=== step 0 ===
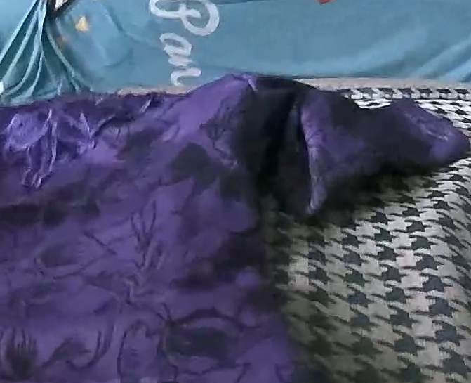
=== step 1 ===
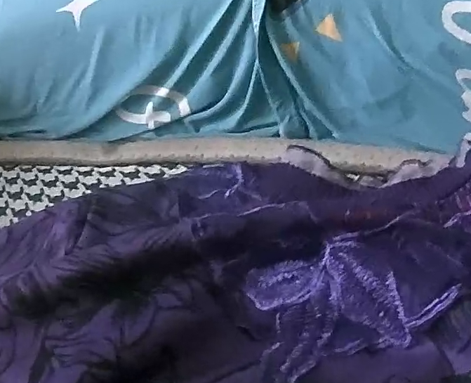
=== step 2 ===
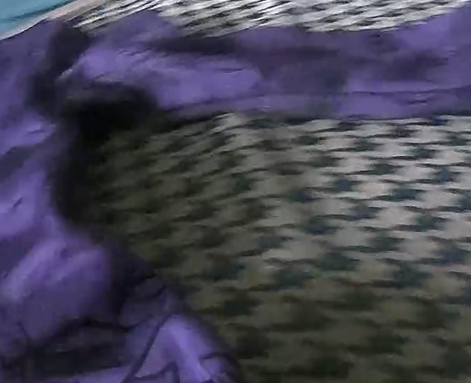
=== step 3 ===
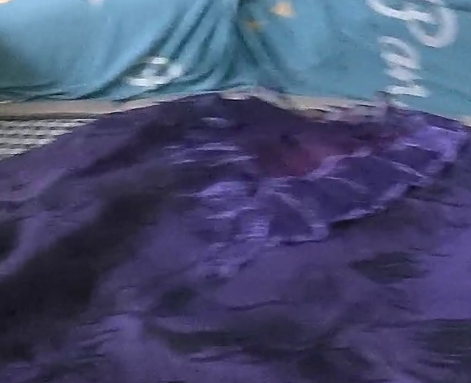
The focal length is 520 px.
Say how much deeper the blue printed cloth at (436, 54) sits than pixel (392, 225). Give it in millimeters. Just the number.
125

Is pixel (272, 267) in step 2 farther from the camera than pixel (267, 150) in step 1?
No

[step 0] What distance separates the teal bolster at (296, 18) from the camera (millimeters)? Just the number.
610

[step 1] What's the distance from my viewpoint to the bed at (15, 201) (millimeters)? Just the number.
427

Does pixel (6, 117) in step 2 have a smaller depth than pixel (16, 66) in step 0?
Yes

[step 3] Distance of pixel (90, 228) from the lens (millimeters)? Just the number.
368

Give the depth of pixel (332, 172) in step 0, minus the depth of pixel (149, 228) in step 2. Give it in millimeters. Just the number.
114

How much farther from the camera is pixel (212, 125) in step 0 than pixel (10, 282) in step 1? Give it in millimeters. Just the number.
121

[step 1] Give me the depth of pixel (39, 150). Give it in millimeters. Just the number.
486

